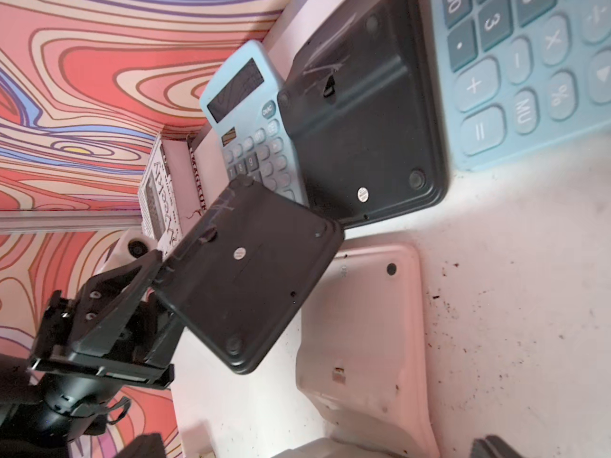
**Question:** Does moving the top calculator at (555, 63) to the image centre require decreasing its x-coordinate?
A: yes
B: no
**Answer:** A

**Question:** Which statement about distance from the camera is true: the top calculator at (555, 63) is nearer or the pale blue calculator at (239, 100) is nearer?
A: the pale blue calculator is nearer
B: the top calculator is nearer
**Answer:** B

**Question:** Is it true that the pale blue calculator at (239, 100) is closer to the camera than the top calculator at (555, 63)?
A: yes
B: no
**Answer:** B

**Question:** If a text caption were centered exactly between the top calculator at (555, 63) and the pale blue calculator at (239, 100), on which side of the caption would the top calculator at (555, 63) be: left or right?
A: left
B: right
**Answer:** B

